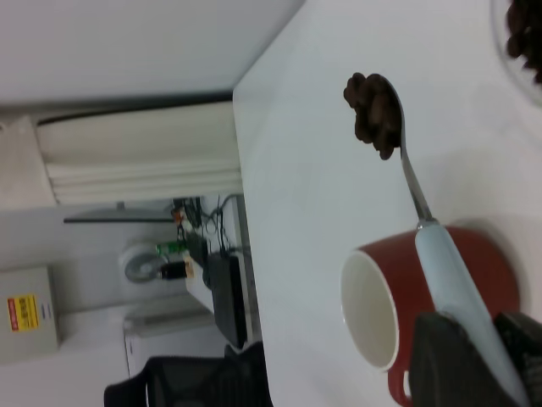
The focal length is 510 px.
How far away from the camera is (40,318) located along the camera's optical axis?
2.432 metres

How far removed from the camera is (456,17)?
341 millimetres

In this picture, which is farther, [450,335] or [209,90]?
[209,90]

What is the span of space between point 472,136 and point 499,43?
142 mm

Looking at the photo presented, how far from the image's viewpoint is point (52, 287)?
2.460 m

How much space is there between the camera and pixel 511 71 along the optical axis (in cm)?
20.2

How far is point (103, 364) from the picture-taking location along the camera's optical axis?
8.247ft

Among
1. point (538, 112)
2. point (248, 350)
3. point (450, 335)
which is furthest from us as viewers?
point (248, 350)

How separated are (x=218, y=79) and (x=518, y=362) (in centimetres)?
77.2

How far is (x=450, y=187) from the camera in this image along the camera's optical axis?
36.6 centimetres

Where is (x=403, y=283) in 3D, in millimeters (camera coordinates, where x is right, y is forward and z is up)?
(78, 293, -43)

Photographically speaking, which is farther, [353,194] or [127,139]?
[127,139]

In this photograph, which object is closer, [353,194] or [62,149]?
[353,194]

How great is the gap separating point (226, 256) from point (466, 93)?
1109 mm

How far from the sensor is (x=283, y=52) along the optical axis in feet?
2.130

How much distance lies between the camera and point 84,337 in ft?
8.180

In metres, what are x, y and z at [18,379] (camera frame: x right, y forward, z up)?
(-1.157, 2.422, -0.798)

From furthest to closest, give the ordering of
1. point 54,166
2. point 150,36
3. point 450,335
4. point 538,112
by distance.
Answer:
point 54,166, point 150,36, point 538,112, point 450,335

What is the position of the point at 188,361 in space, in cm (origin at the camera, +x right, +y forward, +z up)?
(-31.3, 207.7, -61.5)

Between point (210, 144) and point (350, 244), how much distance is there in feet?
1.451

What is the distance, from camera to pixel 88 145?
83.9cm

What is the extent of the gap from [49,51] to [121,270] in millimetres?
1983

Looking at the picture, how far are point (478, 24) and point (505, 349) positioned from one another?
0.263 metres
